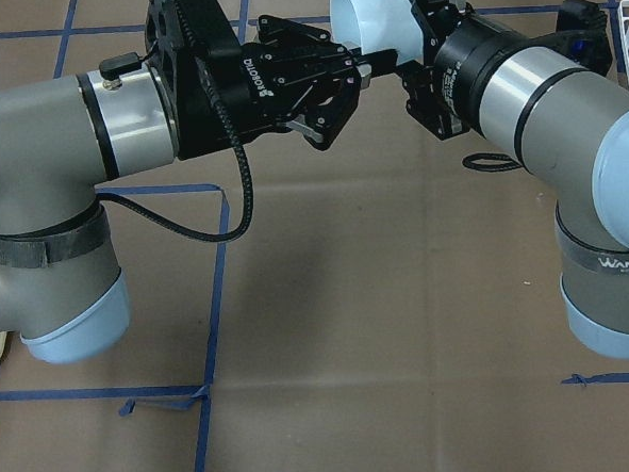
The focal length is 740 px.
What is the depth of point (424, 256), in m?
0.845
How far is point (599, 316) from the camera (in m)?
0.493
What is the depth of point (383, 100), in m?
0.935
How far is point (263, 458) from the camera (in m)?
0.768
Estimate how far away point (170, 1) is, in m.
0.468
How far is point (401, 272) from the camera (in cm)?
83.7
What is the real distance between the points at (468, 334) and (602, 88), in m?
0.426
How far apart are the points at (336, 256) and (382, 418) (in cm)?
18.7
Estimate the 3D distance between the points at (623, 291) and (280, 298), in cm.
46.4
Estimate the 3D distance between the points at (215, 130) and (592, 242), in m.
0.265
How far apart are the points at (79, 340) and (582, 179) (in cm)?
36.3
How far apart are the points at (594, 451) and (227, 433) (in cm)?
37.8
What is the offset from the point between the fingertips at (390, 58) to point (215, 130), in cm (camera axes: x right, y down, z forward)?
-11.8, 6.6, -8.7
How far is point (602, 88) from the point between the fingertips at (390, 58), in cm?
21.4
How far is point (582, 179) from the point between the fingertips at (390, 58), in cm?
23.7
